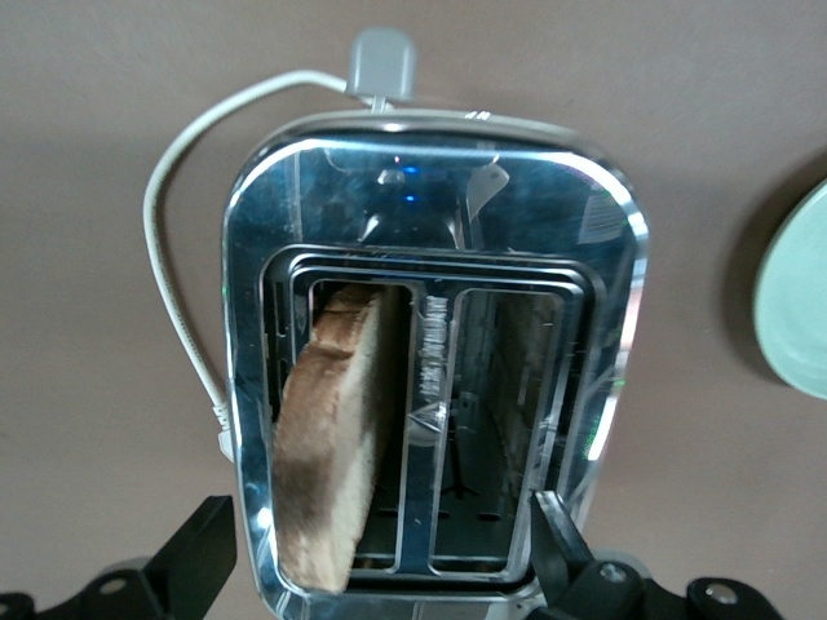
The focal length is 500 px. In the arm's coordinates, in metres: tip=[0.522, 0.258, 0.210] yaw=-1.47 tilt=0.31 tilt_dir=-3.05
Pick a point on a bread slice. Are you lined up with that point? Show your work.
Bread slice: pixel (340, 388)
Where the gripper would land: (392, 422)
Error right in the picture ≈ -0.014 m
Error up in the picture ≈ 0.038 m
Picture right, in the arm's axes = (cos(yaw), sin(yaw)) = (cos(-1.47), sin(-1.47)) = (0.101, -0.995)
Picture up, in the arm's axes = (-sin(yaw), cos(yaw)) = (0.995, 0.101)
Move = error right × picture right + error up × picture up = -0.014 × (0.101, -0.995) + 0.038 × (0.995, 0.101) = (0.036, 0.018) m
Target = tip + move = (0.522, 0.258) + (0.036, 0.018) = (0.558, 0.276) m
Distance to move = √(0.036² + 0.018²) = 0.040 m
Lined up (within 0.02 m)? 0.040 ≥ 0.02, so no
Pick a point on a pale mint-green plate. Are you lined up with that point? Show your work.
Pale mint-green plate: pixel (791, 291)
Where the gripper would land: (392, 422)
Error right in the picture ≈ 0.282 m
Error up in the picture ≈ -0.007 m, ignoring height (the point only appears above the landing spot because of the viewpoint)
Picture right, in the arm's axes = (cos(yaw), sin(yaw)) = (cos(-1.47), sin(-1.47)) = (0.101, -0.995)
Picture up, in the arm's axes = (-sin(yaw), cos(yaw)) = (0.995, 0.101)
Move = error right × picture right + error up × picture up = 0.282 × (0.101, -0.995) + (-0.007) × (0.995, 0.101) = (0.022, -0.281) m
Target = tip + move = (0.522, 0.258) + (0.022, -0.281) = (0.544, -0.023) m
Distance to move = √(0.022² + (-0.281)²) = 0.282 m
Lined up (within 0.02 m)? 0.282 ≥ 0.02, so no
